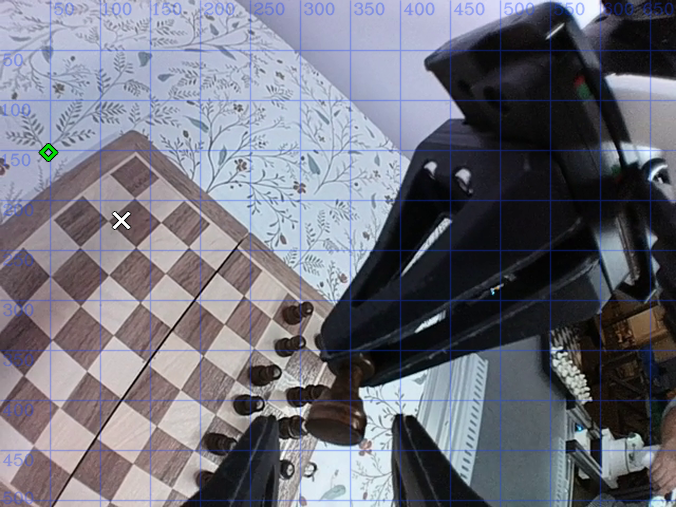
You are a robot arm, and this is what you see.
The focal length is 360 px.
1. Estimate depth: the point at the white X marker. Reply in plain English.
Somewhere near 0.237 m.
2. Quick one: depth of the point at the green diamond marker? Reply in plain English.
0.233 m or so.
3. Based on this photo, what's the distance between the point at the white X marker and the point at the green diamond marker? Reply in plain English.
That's roughly 0.106 m.
